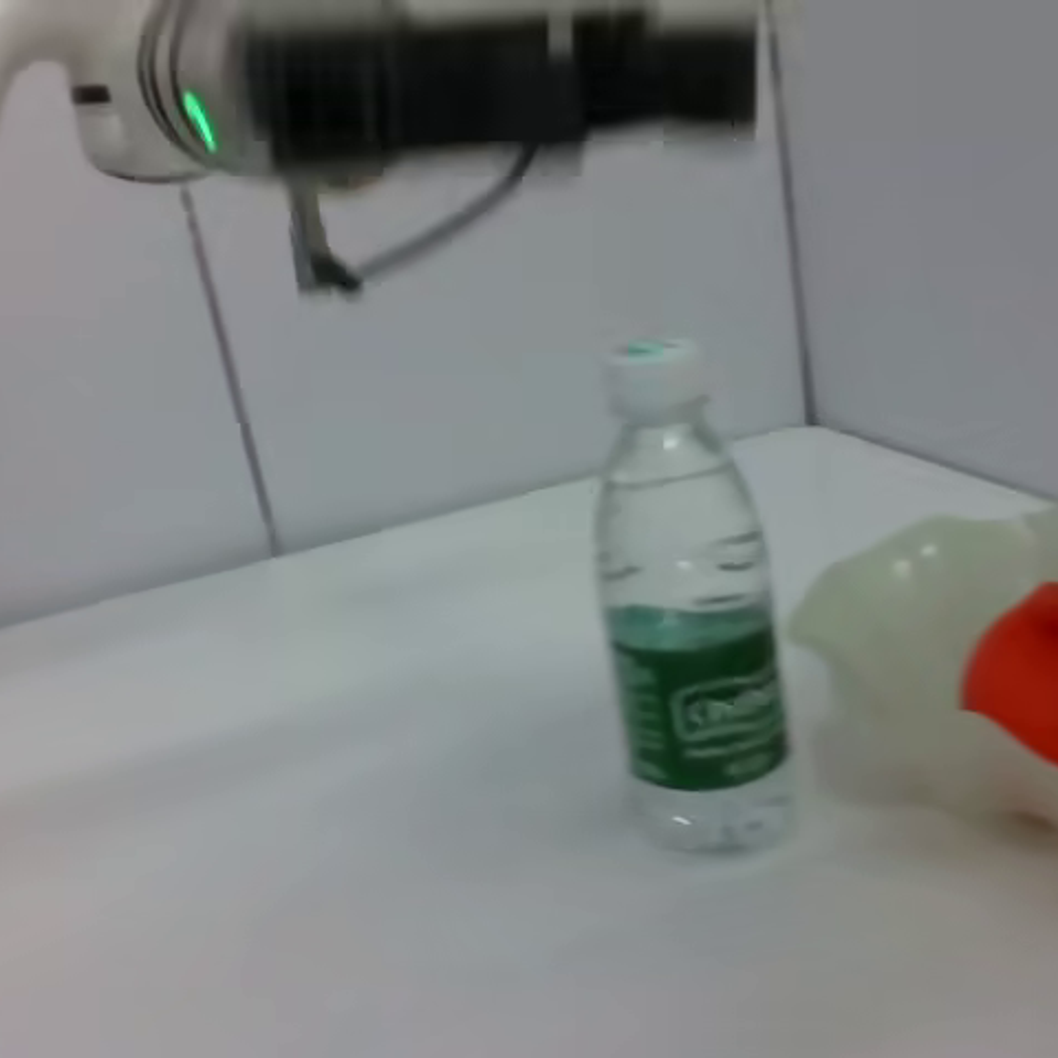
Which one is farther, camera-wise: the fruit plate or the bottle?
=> Farther: the fruit plate
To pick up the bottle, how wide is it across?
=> The bottle: about 58mm.
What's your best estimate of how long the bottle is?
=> Maybe 178mm.
